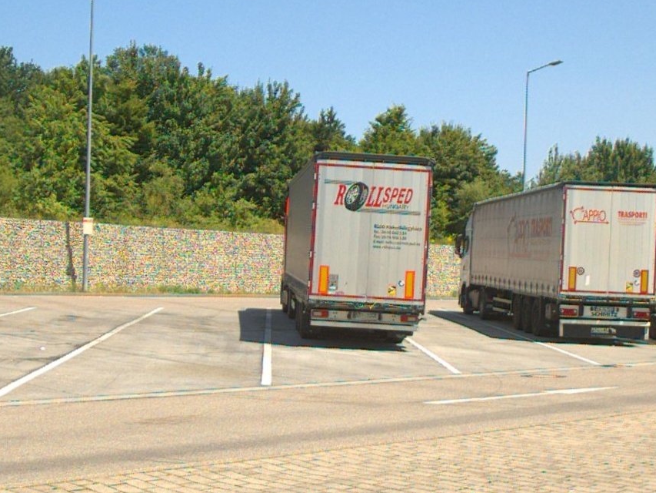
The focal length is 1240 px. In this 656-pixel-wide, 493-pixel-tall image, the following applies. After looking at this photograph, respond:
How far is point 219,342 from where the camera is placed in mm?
26718

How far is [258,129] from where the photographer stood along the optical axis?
60406mm

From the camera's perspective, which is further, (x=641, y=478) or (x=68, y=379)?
(x=68, y=379)

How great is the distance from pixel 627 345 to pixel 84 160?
2740 centimetres

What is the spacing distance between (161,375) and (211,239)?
113 ft

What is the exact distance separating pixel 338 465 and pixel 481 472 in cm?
107

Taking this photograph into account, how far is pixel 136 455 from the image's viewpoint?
34.3 ft

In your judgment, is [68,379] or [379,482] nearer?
[379,482]

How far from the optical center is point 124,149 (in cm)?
5343

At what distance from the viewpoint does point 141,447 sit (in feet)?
35.8

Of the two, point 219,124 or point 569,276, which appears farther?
point 219,124

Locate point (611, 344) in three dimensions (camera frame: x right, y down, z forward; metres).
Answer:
(7.28, 2.42, 32.13)

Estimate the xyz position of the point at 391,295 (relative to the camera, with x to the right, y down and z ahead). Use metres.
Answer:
(1.35, 1.01, 26.83)

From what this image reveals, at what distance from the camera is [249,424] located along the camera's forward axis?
13.3m

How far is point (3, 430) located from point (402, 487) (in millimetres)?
5281

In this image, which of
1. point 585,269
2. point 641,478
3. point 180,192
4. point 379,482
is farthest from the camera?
point 180,192

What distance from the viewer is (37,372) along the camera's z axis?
740 inches

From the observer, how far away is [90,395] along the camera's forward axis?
16439mm

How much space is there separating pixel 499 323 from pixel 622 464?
29691 mm

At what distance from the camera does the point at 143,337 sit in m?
27.0

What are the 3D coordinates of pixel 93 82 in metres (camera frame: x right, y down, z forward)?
(-10.36, -6.91, 54.78)

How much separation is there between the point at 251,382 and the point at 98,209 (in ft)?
113

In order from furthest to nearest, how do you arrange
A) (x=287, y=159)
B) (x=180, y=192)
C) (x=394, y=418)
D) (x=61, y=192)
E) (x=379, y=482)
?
(x=287, y=159)
(x=180, y=192)
(x=61, y=192)
(x=394, y=418)
(x=379, y=482)
